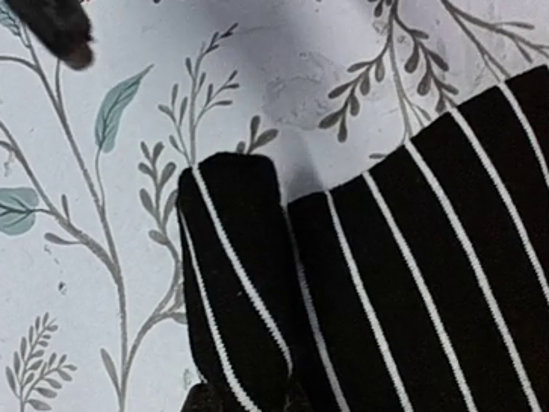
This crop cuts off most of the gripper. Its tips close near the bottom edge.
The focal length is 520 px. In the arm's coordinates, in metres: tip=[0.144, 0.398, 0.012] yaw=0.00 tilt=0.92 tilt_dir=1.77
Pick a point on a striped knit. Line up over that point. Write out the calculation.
Striped knit: at (492, 311)
Where the gripper would land: (247, 404)
Error right in the image ≈ 0.050 m
Error up in the image ≈ 0.014 m
Image right, in the arm's axes = (cos(yaw), sin(yaw)) = (cos(0.00), sin(0.00)) = (1.000, 0.000)
Image up, in the arm's axes = (-sin(yaw), cos(yaw)) = (0.000, 1.000)
Move = error right · image right + error up · image up = 0.050 · (1.000, 0.000) + 0.014 · (0.000, 1.000) = (0.050, 0.014) m
Goal = tip + move = (0.144, 0.398) + (0.050, 0.014) = (0.194, 0.412) m
Length of the move = √(0.050² + 0.014²) = 0.052 m
Lined up already (within 0.02 m)? 0.052 ≥ 0.02, so no
